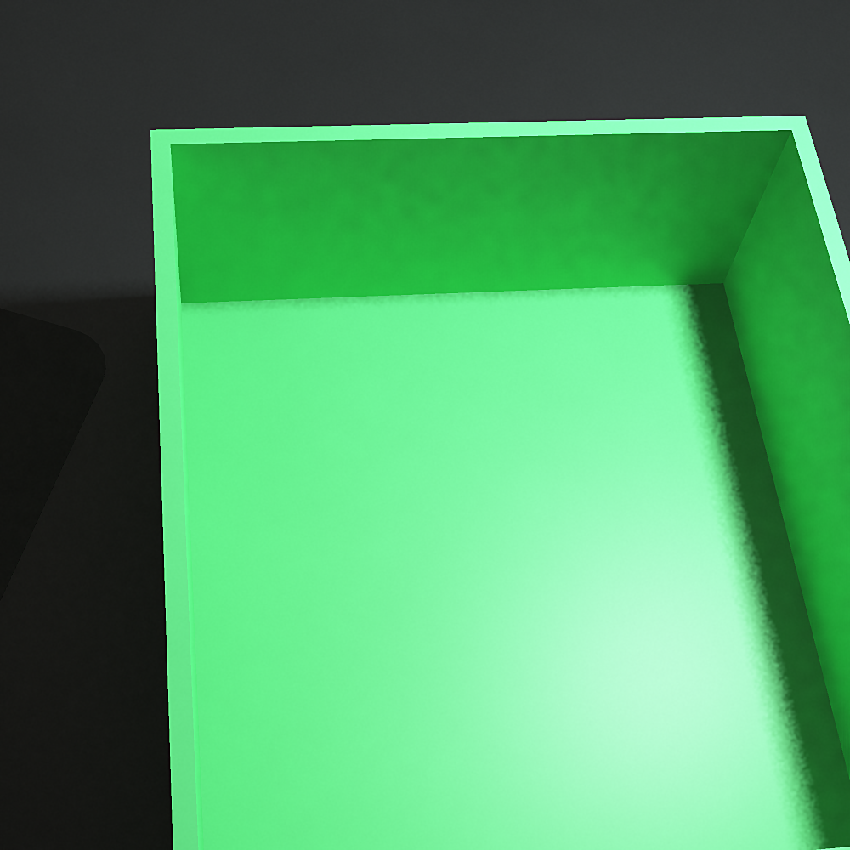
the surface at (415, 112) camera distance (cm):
61.4
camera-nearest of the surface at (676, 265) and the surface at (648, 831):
surface at (648, 831)
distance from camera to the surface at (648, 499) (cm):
53.1
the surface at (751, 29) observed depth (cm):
65.5
